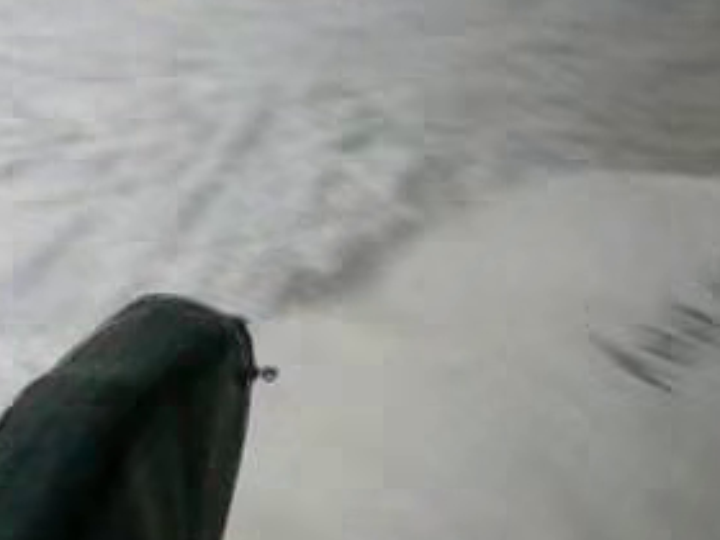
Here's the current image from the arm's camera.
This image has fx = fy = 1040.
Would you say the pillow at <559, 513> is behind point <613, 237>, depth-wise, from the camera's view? no
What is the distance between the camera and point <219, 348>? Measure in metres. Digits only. 0.096
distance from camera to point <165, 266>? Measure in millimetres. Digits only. 694
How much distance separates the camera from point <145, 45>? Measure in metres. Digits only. 0.978
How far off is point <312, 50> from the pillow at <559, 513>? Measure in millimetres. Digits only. 732
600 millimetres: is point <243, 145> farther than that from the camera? yes
